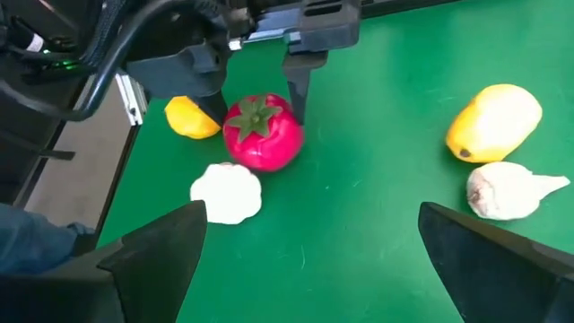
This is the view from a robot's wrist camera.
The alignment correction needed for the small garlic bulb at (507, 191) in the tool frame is 13.2 cm right and 2.6 cm down.
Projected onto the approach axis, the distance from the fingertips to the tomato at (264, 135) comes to 13.0 cm.
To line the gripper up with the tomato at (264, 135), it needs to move 2.9 cm left.
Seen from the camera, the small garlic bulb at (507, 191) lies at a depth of 18.6 cm.
